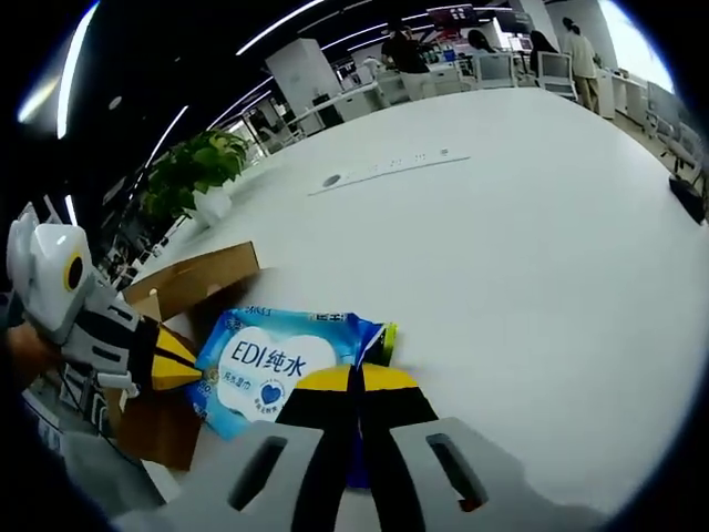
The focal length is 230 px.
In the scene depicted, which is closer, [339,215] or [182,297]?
[182,297]

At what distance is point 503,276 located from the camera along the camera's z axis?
160 mm

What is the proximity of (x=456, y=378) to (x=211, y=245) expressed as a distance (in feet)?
1.914

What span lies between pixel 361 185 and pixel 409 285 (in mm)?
219

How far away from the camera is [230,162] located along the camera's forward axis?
1.806ft

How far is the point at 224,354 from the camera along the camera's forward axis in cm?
15.9

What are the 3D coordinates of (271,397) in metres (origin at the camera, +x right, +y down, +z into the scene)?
(-0.052, 0.084, 0.121)

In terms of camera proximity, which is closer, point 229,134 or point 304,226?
point 304,226

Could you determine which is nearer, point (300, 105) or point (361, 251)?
point (361, 251)

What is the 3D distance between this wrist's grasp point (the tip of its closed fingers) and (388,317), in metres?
0.058

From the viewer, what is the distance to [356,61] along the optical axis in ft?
13.451

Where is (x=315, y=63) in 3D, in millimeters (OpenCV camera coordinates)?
(-915, -4466, 3787)

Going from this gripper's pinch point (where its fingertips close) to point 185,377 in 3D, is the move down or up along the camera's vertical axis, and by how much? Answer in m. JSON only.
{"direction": "down", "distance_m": 0.036}

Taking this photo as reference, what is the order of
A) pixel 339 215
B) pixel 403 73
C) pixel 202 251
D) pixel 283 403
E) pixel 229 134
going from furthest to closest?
pixel 403 73 → pixel 229 134 → pixel 202 251 → pixel 339 215 → pixel 283 403

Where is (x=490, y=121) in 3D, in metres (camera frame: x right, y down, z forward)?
(0.283, -0.296, 0.366)

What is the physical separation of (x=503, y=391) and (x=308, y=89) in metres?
5.841

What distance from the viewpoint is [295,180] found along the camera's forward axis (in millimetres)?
534

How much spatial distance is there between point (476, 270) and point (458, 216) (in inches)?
2.94

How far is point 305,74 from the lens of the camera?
12.929 feet

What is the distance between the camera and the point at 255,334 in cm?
16.3

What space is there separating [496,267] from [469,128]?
14.07 inches

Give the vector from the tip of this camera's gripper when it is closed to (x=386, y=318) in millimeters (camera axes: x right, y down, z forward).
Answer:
(13, -10, 55)

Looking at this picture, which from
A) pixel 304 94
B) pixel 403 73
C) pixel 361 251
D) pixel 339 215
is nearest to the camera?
pixel 361 251

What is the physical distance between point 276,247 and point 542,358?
346mm

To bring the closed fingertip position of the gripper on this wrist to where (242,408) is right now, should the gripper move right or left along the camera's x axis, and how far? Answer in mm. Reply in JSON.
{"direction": "left", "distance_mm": 87}

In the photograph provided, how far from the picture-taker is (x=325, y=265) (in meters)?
0.260

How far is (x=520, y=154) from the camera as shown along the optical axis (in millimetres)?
254
